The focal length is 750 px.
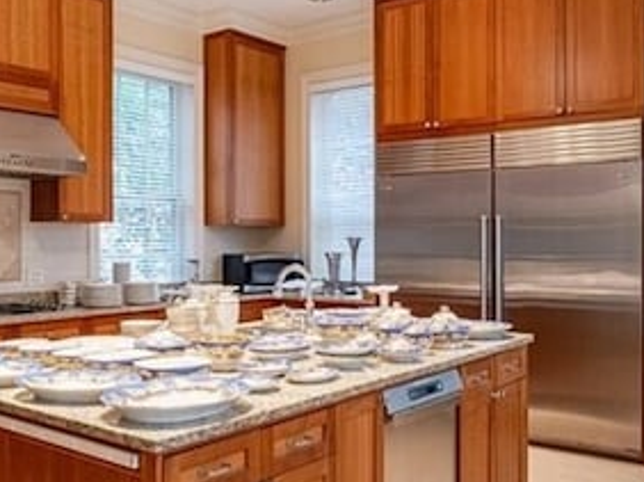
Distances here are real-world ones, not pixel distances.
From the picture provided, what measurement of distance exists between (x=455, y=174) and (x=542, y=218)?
645 millimetres

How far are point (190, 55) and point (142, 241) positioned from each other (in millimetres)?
1618

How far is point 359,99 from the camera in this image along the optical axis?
6.44m

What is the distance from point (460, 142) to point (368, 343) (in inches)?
95.1

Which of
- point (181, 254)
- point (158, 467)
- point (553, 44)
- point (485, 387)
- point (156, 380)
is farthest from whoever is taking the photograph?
point (181, 254)

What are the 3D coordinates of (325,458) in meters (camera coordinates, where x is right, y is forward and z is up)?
(0.01, 2.28, -0.66)

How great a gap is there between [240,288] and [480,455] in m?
3.22

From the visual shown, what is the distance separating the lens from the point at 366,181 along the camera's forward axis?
20.9ft

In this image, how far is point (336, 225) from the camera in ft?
21.4

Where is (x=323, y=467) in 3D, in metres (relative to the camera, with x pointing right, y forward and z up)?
(0.00, 2.27, -0.68)

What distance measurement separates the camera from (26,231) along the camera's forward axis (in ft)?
16.4

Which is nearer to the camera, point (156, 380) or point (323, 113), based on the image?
point (156, 380)

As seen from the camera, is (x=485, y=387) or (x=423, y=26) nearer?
(x=485, y=387)

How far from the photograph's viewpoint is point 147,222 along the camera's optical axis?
19.6 feet

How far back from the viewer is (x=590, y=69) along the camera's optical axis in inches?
179

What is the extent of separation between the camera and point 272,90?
6.67m

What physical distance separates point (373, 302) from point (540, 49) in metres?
2.07

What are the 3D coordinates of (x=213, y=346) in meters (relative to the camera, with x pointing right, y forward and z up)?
(-0.43, 2.93, -0.41)

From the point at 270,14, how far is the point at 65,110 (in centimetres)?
226

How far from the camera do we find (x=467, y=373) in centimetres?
307

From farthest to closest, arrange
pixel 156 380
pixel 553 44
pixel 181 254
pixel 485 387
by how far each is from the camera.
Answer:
pixel 181 254 > pixel 553 44 > pixel 485 387 > pixel 156 380

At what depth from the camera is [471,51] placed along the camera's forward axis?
4.96m

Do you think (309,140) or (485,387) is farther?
(309,140)
